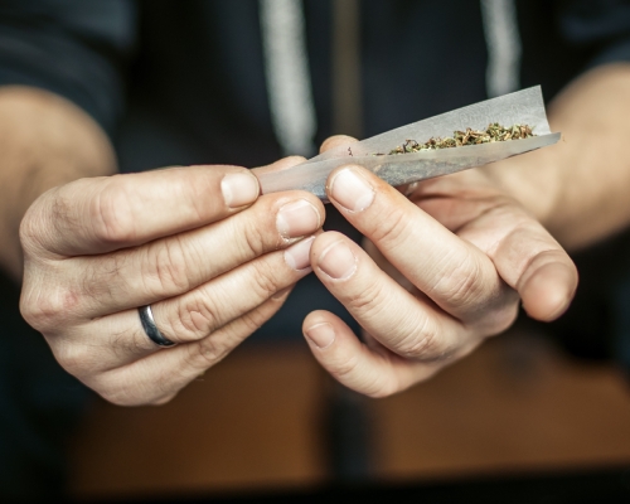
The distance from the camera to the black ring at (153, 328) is 279 millimeters.
